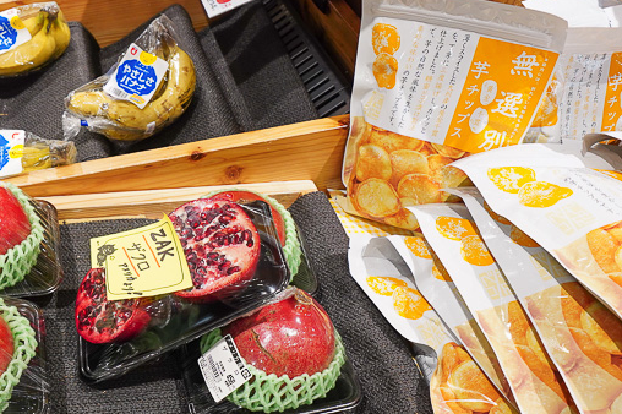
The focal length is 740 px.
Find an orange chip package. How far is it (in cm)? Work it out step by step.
Pixel: (438, 92)
Edge pixels: (350, 205), (509, 6)
Span in pixels = √((509 − 350)² + (205 − 6)²) = 255 px
True span ≈ 22.9 cm
Depth = focal length × true span / span in pixels = 740 × 22.9 / 255 = 66.5 cm
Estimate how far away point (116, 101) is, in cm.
82.9
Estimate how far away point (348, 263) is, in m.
0.69
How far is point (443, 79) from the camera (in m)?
0.66
